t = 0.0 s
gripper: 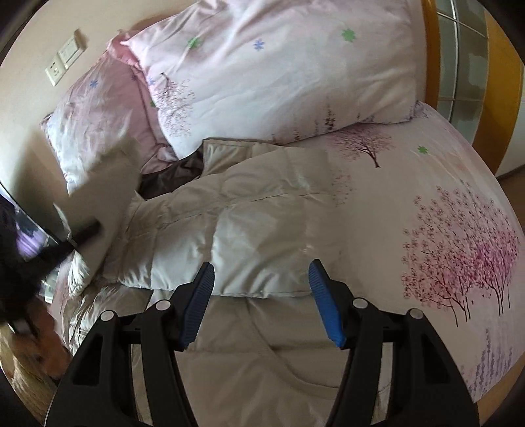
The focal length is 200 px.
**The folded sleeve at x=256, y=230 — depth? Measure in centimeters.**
approx. 19 centimeters

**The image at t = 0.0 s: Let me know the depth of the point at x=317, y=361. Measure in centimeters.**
approx. 13 centimeters

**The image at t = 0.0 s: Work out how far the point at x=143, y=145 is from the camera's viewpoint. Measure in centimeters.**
approx. 39 centimeters

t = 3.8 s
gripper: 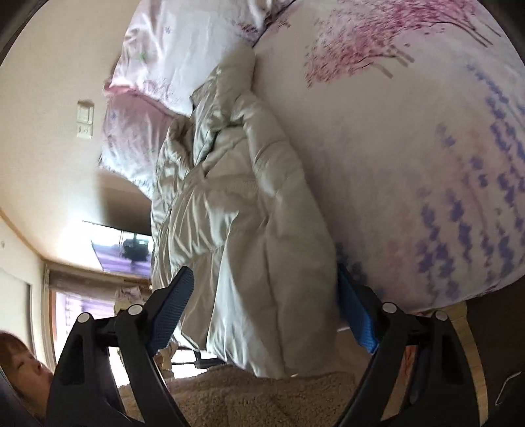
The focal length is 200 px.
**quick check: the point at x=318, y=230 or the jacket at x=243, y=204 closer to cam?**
the point at x=318, y=230

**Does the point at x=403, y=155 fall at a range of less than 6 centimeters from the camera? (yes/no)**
no

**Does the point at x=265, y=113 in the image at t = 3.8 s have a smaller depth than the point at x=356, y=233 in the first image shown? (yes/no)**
yes

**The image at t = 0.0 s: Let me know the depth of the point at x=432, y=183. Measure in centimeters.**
approx. 22 centimeters

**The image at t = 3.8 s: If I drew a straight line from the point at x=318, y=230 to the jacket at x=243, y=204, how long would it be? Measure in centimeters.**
approx. 6 centimeters

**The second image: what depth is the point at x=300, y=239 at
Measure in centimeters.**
approx. 11 centimeters

